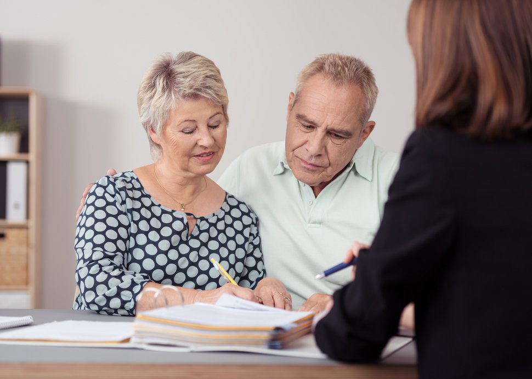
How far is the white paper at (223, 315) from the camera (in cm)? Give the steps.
Opposite edges: (147, 311), (296, 322)
Physical size ≈ 29.5 cm
Size in the image = √((296 − 147)² + (322 − 311)²) = 149 px
Focal length ≈ 580 px
Distance = focal length × physical size / size in the image = 580 × 29.5 / 149 = 114.8 cm
